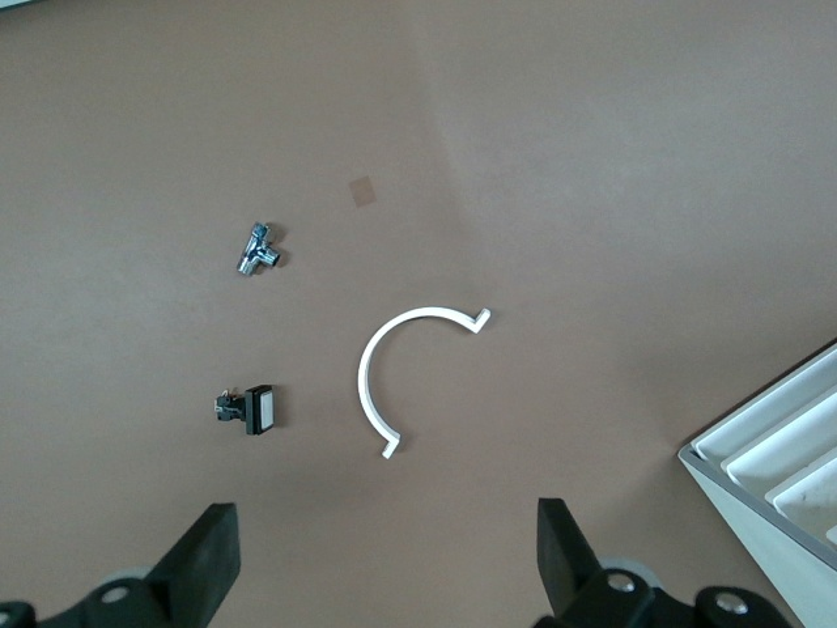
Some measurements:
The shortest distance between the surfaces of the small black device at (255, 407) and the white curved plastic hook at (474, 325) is 3.9 inches.
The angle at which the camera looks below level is 86°.
